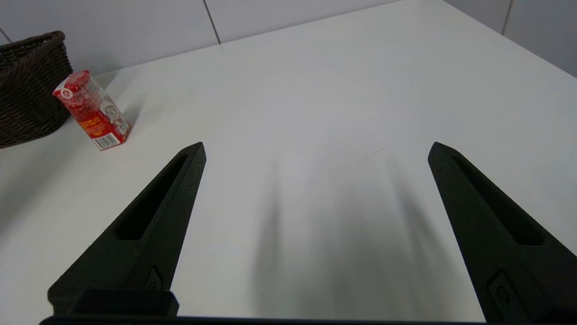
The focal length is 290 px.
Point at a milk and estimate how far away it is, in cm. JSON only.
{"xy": [92, 111], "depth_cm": 34.0}
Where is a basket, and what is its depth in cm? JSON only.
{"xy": [27, 85], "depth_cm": 38.2}
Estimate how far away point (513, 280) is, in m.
0.078
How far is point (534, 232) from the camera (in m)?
0.085
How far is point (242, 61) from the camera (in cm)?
49.7
